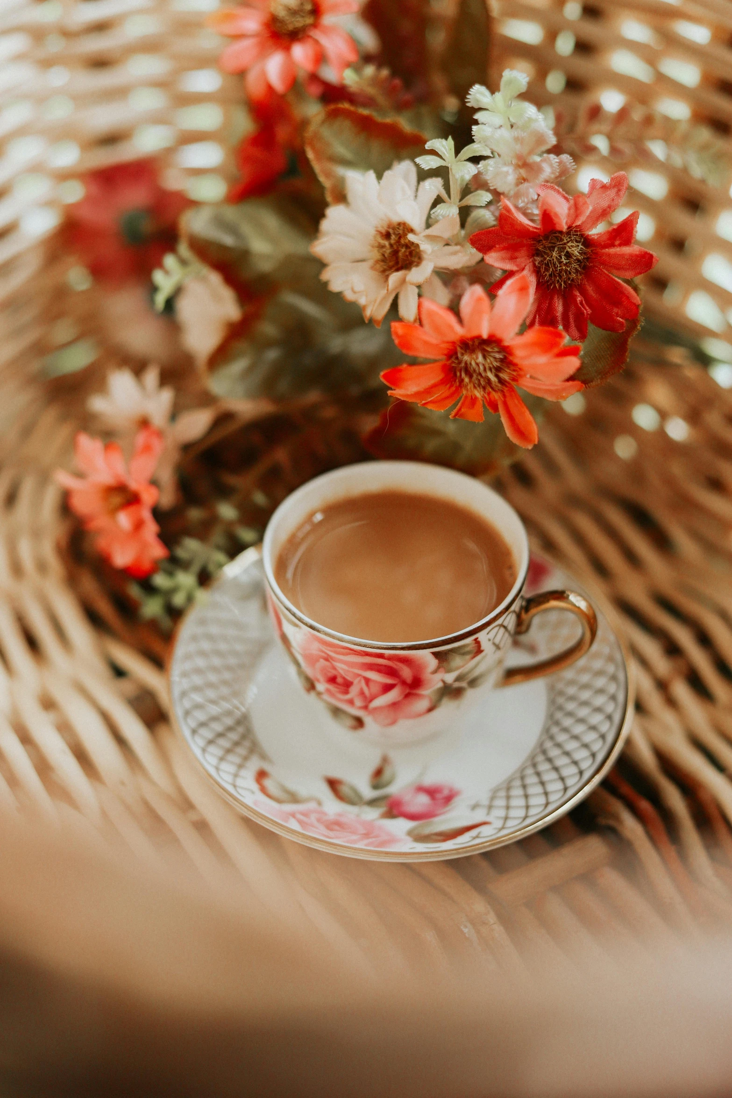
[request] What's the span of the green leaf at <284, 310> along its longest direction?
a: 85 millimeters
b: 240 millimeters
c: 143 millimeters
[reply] a: 85 millimeters
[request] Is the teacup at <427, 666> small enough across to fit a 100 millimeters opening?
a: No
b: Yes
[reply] b: Yes
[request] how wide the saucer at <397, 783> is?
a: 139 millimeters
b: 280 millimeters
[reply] a: 139 millimeters
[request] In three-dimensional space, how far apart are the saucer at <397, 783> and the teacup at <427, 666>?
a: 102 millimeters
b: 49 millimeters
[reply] b: 49 millimeters
